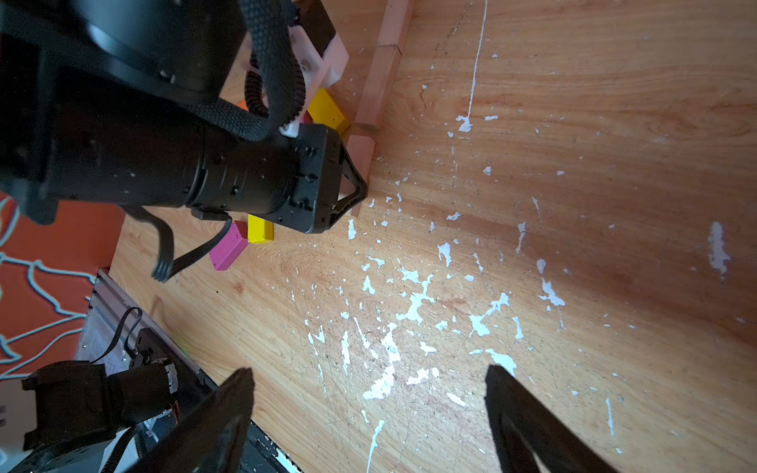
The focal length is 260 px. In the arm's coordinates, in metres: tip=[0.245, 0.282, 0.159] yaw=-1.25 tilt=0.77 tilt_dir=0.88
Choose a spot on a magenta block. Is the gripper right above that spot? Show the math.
Magenta block: pixel (232, 243)
Spot straight below the gripper: (451, 324)
Error right in the picture ≈ -0.261 m
Error up in the picture ≈ 0.073 m
Picture right, in the arm's axes = (cos(yaw), sin(yaw)) = (cos(-1.25), sin(-1.25)) = (0.315, -0.949)
Picture up, in the arm's axes = (-sin(yaw), cos(yaw)) = (0.949, 0.315)
Move = error right × picture right + error up × picture up = -0.261 × (0.315, -0.949) + 0.073 × (0.949, 0.315) = (-0.013, 0.271) m
Target = tip + move = (0.245, 0.282) + (-0.013, 0.271) = (0.232, 0.553) m
Length of the move = √((-0.013)² + 0.271²) = 0.271 m
Lined up (within 0.02 m)? 0.271 ≥ 0.02, so no
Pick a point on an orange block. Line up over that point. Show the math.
Orange block: pixel (382, 73)
Spot straight below the gripper: (451, 324)
Error right in the picture ≈ -0.057 m
Error up in the picture ≈ 0.230 m
Picture right, in the arm's axes = (cos(yaw), sin(yaw)) = (cos(-1.25), sin(-1.25)) = (0.315, -0.949)
Picture up, in the arm's axes = (-sin(yaw), cos(yaw)) = (0.949, 0.315)
Move = error right × picture right + error up × picture up = -0.057 × (0.315, -0.949) + 0.230 × (0.949, 0.315) = (0.200, 0.127) m
Target = tip + move = (0.245, 0.282) + (0.200, 0.127) = (0.445, 0.409) m
Length of the move = √(0.200² + 0.127²) = 0.237 m
Lined up before moving (within 0.02 m)? 0.237 ≥ 0.02, so no
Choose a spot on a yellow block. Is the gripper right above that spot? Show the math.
Yellow block: pixel (337, 119)
Spot straight below the gripper: (451, 324)
Error right in the picture ≈ -0.107 m
Error up in the picture ≈ 0.192 m
Picture right, in the arm's axes = (cos(yaw), sin(yaw)) = (cos(-1.25), sin(-1.25)) = (0.315, -0.949)
Picture up, in the arm's axes = (-sin(yaw), cos(yaw)) = (0.949, 0.315)
Move = error right × picture right + error up × picture up = -0.107 × (0.315, -0.949) + 0.192 × (0.949, 0.315) = (0.149, 0.162) m
Target = tip + move = (0.245, 0.282) + (0.149, 0.162) = (0.394, 0.444) m
Length of the move = √(0.149² + 0.162²) = 0.220 m
Lined up (within 0.02 m)? 0.220 ≥ 0.02, so no
